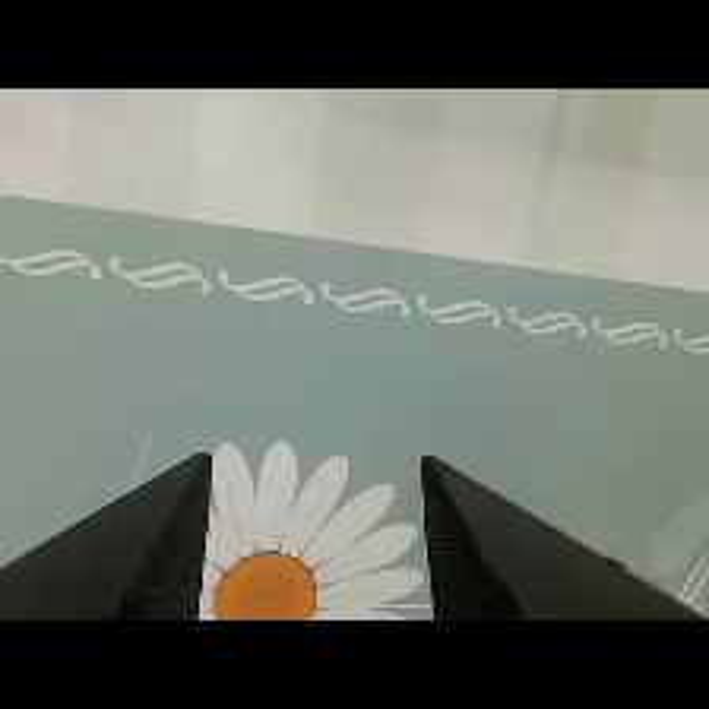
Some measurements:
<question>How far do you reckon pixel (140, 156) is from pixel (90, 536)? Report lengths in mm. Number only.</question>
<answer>174</answer>
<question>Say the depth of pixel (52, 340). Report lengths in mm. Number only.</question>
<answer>241</answer>
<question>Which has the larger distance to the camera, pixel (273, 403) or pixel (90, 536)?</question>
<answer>pixel (273, 403)</answer>
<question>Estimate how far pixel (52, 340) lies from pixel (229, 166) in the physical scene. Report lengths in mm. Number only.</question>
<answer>79</answer>
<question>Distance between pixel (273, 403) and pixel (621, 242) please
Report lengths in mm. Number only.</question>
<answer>140</answer>
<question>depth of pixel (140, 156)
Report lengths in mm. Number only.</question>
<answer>235</answer>
